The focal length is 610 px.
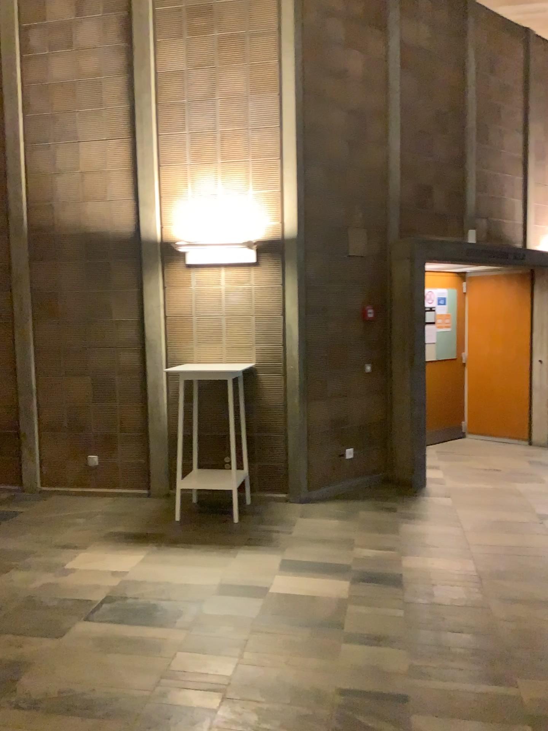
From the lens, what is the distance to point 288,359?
16.3 ft

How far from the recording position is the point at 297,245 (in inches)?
194

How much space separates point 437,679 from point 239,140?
4.07 m

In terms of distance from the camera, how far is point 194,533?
4340 millimetres

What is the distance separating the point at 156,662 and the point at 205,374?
234 centimetres

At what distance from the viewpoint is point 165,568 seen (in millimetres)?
3746

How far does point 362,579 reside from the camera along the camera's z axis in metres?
3.57

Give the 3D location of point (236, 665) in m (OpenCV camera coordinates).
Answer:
(-0.16, 1.38, 2.71)

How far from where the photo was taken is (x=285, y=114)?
4.88m

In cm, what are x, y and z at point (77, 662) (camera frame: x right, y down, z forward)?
(-89, 139, 275)

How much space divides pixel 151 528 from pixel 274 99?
11.4 feet

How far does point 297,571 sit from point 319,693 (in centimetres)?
120

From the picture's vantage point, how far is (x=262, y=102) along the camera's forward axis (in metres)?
4.91

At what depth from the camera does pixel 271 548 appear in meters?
4.07

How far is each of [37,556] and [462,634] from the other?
8.72 ft

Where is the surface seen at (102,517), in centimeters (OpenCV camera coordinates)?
(-132, 123, 469)

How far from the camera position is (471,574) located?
3.62 metres
